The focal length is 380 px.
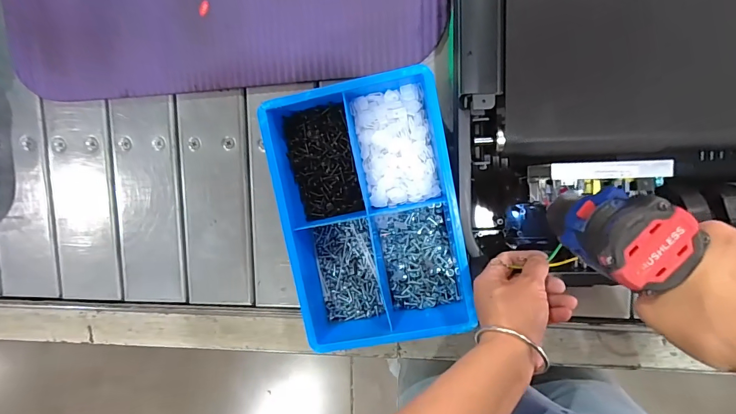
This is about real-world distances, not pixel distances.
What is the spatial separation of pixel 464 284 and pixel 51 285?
590mm

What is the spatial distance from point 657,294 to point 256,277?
45.4 cm

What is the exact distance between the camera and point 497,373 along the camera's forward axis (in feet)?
1.008

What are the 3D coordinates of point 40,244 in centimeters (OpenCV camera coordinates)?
(-48.0, 5.6, 56.0)

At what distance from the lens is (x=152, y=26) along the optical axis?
501 millimetres

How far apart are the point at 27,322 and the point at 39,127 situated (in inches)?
11.51

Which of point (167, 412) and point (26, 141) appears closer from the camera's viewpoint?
point (26, 141)

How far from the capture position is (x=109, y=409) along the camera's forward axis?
1.471m

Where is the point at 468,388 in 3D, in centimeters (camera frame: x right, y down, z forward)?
(8.0, 14.4, 30.2)

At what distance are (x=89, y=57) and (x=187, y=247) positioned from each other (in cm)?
28.7

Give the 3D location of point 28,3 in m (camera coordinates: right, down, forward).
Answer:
(-0.453, -0.271, 0.509)

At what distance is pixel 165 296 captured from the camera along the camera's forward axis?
21.95 inches

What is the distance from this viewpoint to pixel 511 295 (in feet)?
1.139

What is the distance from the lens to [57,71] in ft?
1.697

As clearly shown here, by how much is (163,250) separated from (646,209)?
0.563 metres

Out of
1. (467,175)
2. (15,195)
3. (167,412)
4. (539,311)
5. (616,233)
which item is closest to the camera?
(616,233)

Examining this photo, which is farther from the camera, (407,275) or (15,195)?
(15,195)

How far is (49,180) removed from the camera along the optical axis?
55.3cm

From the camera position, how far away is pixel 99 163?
0.538 meters

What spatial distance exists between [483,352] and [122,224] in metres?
0.516

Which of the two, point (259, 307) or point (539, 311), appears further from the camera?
point (259, 307)

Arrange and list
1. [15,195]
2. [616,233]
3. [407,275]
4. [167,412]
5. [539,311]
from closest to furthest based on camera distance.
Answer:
[616,233]
[539,311]
[407,275]
[15,195]
[167,412]

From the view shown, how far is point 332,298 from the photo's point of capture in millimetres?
511
